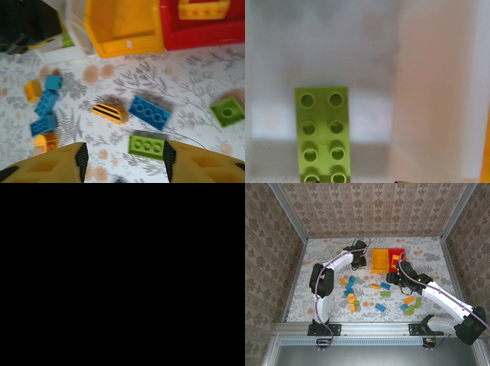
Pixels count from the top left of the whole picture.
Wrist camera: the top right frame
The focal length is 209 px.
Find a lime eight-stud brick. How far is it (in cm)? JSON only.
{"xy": [322, 136], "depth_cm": 12.5}
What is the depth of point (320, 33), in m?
0.14
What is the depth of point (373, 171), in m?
0.15
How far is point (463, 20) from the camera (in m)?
0.15
